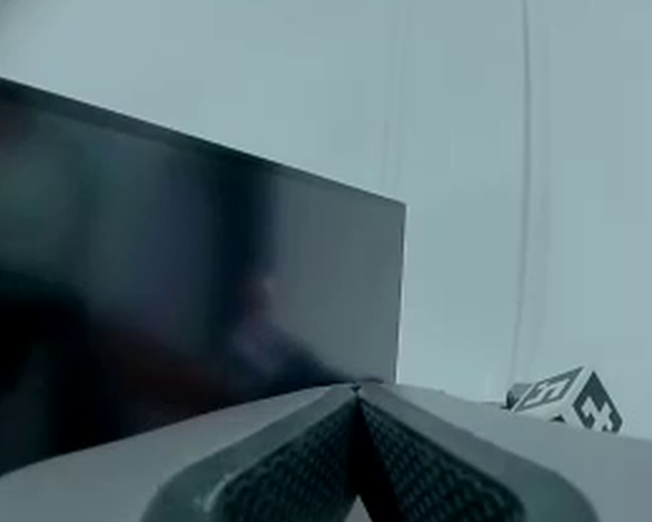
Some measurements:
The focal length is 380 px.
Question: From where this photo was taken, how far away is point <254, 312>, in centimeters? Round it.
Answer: Approx. 20 cm.

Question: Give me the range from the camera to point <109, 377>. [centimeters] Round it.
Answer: Approx. 14 cm.

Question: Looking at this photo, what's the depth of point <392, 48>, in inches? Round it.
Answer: Approx. 34 in.

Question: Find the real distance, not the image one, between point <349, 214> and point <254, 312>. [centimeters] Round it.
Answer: Approx. 11 cm.

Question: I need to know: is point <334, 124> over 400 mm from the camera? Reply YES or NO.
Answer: YES.

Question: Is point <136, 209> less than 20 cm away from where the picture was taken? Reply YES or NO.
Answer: YES.

